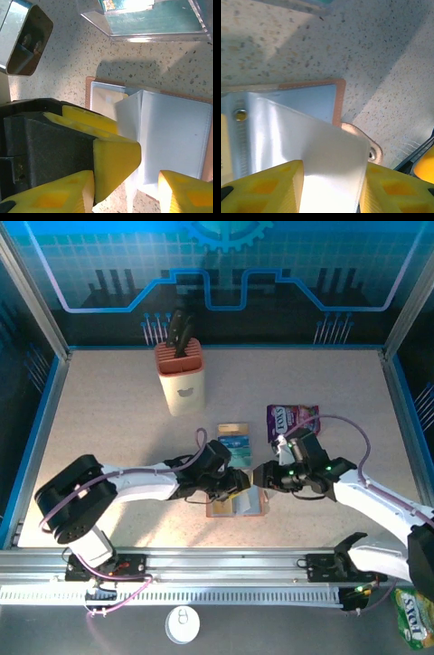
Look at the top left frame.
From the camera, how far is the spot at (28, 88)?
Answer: 37.1 cm.
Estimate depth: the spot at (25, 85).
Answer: 38.1 cm.
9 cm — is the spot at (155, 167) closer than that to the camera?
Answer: Nope.
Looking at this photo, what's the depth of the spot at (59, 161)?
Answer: 10.0 cm.
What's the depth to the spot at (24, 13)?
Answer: 10.9 cm.
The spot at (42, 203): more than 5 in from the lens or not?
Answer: Nope.
